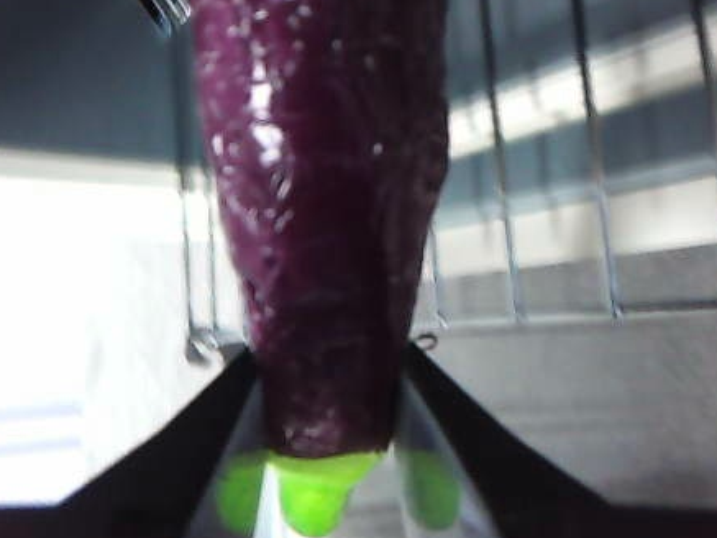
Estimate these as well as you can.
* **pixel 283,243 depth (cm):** 9.9
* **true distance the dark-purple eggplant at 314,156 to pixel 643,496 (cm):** 17.1
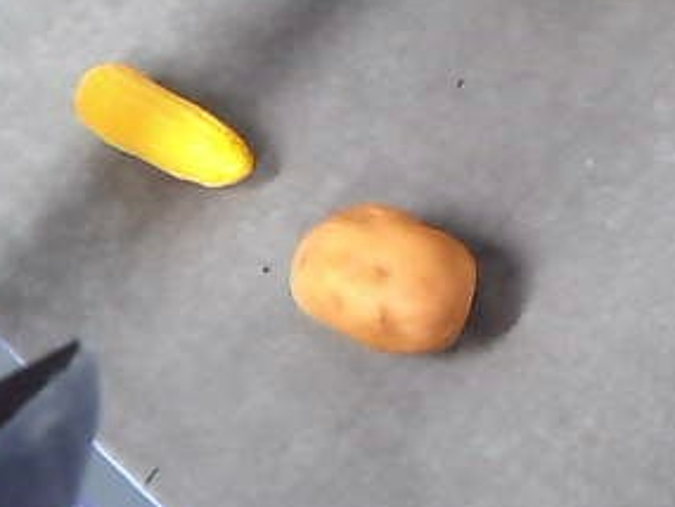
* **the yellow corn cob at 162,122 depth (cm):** 58.5
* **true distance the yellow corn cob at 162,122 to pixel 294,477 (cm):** 20.7
